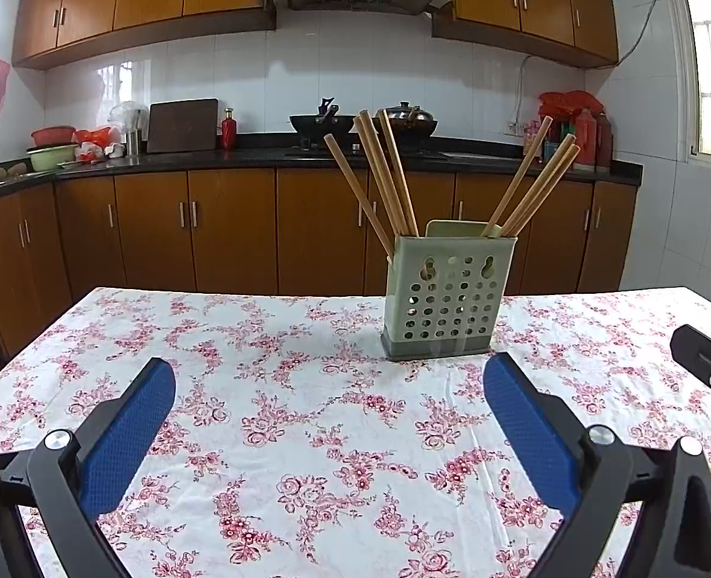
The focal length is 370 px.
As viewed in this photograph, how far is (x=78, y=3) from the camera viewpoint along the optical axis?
42.14 inches

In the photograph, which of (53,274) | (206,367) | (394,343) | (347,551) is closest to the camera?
(347,551)

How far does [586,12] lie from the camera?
132.8 centimetres

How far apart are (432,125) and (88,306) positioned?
155.0 cm

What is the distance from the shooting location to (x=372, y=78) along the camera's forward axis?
69.04 inches

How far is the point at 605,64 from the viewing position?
1.536 meters

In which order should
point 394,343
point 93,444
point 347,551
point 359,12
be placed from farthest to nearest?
1. point 359,12
2. point 394,343
3. point 347,551
4. point 93,444

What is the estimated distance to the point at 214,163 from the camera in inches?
53.06

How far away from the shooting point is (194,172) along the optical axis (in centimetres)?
134.4

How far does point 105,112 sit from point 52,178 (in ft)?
2.203

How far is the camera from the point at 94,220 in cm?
136.7

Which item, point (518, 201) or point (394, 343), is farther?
point (518, 201)

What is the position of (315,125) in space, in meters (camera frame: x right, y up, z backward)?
(-0.166, 0.698, -1.484)

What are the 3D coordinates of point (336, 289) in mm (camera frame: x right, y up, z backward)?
(-80, -4, -1609)

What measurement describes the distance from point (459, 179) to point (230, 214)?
95.8cm

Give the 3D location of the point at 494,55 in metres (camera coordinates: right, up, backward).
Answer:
(0.841, 1.324, -1.741)

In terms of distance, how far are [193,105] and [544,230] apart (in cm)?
189.5

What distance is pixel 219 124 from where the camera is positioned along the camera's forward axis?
1.761m

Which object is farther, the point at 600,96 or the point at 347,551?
the point at 600,96

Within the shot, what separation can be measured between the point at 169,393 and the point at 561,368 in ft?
1.339

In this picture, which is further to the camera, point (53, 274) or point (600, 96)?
point (600, 96)

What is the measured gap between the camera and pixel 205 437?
27.0 cm

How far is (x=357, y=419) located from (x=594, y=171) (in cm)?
198.4
